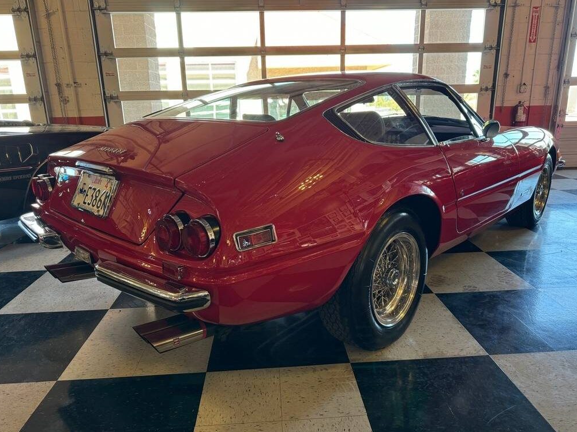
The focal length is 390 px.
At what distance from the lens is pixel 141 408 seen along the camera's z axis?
1451mm

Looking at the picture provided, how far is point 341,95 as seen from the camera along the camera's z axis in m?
1.76

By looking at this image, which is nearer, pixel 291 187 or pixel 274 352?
pixel 291 187

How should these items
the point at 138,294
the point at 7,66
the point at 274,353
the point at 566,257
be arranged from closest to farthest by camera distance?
the point at 138,294
the point at 274,353
the point at 566,257
the point at 7,66

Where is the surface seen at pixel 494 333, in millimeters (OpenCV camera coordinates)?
(991, 569, 1858)

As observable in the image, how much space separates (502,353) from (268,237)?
124 centimetres

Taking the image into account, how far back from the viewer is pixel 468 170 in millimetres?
2108

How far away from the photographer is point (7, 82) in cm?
574

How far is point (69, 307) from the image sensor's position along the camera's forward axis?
2.22 meters

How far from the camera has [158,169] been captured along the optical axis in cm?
140

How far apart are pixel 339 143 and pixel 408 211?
499mm

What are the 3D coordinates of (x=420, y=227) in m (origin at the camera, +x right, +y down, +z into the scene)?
(0.65, 0.06, 1.89)

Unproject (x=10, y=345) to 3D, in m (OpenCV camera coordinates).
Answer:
(-1.34, 0.63, 1.86)

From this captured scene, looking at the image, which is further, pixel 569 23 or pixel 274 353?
pixel 569 23

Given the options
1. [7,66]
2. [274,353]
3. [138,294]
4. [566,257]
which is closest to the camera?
[138,294]

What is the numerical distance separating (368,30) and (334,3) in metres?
0.64

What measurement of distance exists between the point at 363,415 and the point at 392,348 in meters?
0.45

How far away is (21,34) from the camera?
5.49m

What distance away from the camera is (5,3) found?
5380 millimetres

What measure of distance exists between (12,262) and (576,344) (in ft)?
11.9

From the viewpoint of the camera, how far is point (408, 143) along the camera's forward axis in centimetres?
194

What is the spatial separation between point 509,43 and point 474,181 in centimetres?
507
